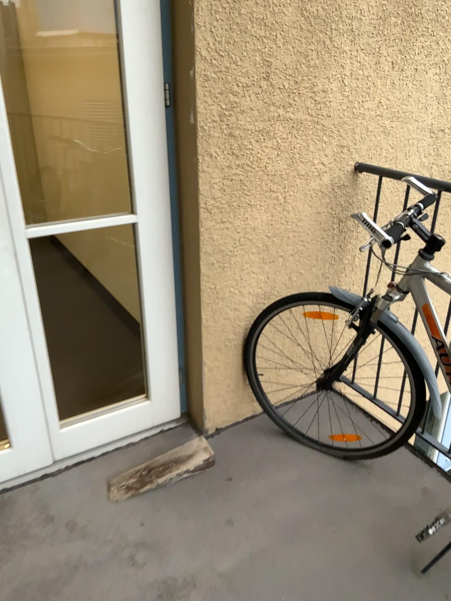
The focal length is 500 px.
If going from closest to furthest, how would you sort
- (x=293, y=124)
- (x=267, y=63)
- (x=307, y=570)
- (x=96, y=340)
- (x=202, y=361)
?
(x=307, y=570) < (x=267, y=63) < (x=293, y=124) < (x=202, y=361) < (x=96, y=340)

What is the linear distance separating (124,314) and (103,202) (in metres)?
0.74

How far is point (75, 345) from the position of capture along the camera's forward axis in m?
2.75

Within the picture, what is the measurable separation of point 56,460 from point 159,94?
54.2 inches

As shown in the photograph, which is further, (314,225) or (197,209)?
(314,225)

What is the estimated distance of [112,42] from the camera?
110 inches

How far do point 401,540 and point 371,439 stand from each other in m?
0.49

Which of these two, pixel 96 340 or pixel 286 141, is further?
pixel 96 340

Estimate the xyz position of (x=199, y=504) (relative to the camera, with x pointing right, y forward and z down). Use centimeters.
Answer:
(-9, 174, 73)

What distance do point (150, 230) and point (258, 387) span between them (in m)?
0.77

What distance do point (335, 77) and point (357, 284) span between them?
844 mm

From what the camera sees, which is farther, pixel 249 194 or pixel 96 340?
pixel 96 340

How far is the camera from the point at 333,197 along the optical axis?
6.51ft

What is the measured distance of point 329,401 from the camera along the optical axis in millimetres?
2223

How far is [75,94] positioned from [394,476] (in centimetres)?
264

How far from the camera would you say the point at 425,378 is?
1674mm

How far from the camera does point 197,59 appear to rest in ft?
4.95

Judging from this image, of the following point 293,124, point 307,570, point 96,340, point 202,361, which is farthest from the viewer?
point 96,340

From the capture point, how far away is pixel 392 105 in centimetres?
197

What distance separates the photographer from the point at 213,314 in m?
1.91

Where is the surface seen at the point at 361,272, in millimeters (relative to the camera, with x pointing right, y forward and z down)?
(595, 2184, -94)

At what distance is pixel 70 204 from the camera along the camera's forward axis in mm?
3342

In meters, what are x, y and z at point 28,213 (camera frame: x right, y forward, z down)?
(-1.31, 3.36, -0.54)
